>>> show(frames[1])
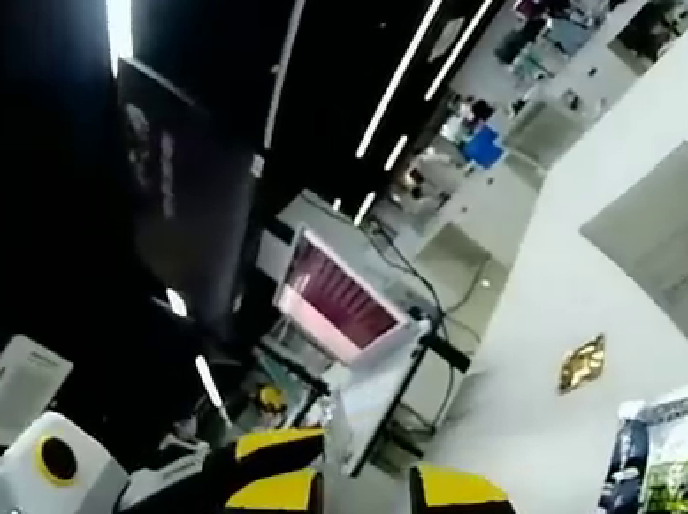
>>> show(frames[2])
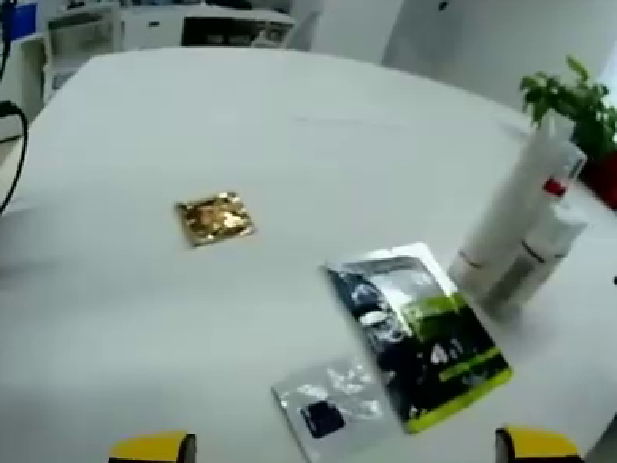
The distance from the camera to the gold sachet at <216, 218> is 309 mm.
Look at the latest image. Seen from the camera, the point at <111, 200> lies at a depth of 303 mm.
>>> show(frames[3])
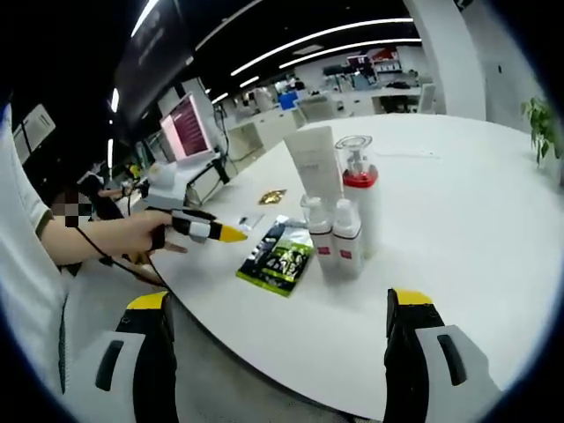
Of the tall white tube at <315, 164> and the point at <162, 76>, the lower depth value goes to the tall white tube at <315, 164>.
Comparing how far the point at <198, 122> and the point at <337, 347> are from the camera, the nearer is the point at <337, 347>.
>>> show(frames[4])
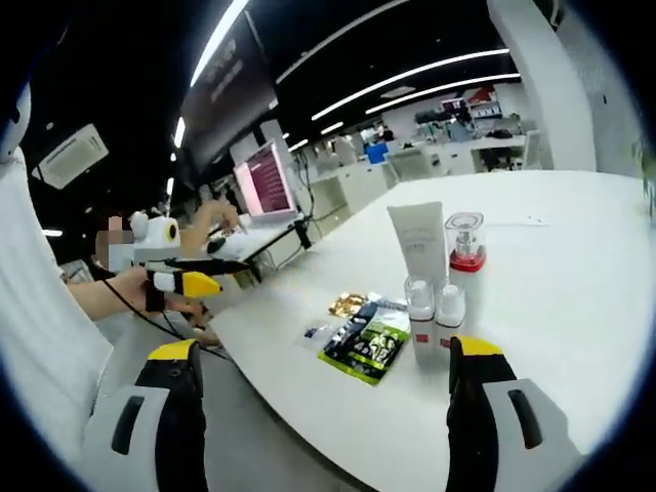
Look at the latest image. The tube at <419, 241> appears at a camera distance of 216 mm.
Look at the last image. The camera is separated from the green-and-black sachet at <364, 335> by 316 mm.
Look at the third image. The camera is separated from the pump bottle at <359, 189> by 192 mm.
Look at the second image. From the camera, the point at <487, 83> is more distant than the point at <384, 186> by 2038 mm.
